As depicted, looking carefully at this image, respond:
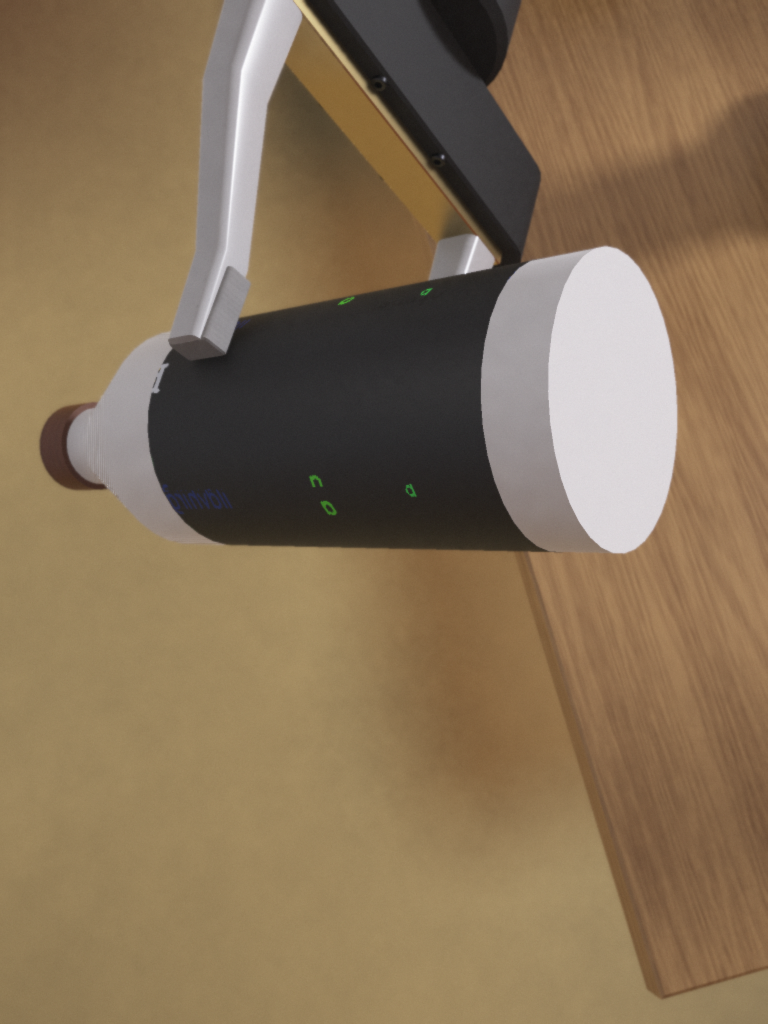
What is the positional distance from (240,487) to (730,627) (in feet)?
1.183

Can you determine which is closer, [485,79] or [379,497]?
[379,497]

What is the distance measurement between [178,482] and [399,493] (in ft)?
0.236

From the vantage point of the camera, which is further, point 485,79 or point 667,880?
point 667,880

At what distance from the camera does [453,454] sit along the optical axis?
193 mm

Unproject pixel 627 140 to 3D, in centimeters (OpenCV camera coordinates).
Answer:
(15.7, -23.9, 60.2)

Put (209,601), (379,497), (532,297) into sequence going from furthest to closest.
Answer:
(209,601) > (379,497) > (532,297)

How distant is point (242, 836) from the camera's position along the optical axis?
1323mm

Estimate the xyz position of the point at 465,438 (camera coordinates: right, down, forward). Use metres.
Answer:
(0.017, -0.015, 0.190)

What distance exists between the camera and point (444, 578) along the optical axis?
1434 mm

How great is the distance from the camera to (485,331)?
18.9cm

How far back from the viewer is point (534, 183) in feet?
1.152

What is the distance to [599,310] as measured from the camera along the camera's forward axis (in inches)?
7.69

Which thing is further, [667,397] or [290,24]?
[290,24]

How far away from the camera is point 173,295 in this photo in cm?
157.6

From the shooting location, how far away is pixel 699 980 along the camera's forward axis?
1.503 ft

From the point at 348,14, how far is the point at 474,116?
0.067m

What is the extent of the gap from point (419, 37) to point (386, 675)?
1165 millimetres

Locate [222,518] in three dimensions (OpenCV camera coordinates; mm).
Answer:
(-43, 2, 250)

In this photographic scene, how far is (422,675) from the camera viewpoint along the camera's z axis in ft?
4.562

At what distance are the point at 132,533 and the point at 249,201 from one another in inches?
49.77

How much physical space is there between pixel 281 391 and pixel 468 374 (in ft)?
0.172

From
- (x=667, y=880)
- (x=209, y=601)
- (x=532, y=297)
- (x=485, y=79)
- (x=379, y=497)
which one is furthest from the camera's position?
(x=209, y=601)
